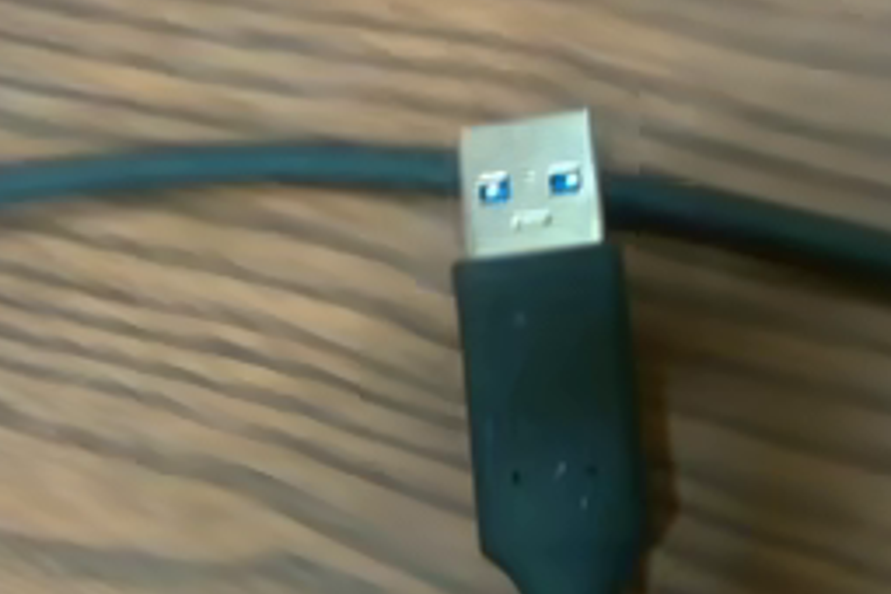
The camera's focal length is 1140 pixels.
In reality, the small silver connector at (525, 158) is 1.2 cm wide.
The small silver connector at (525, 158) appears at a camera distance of 10.0 cm.
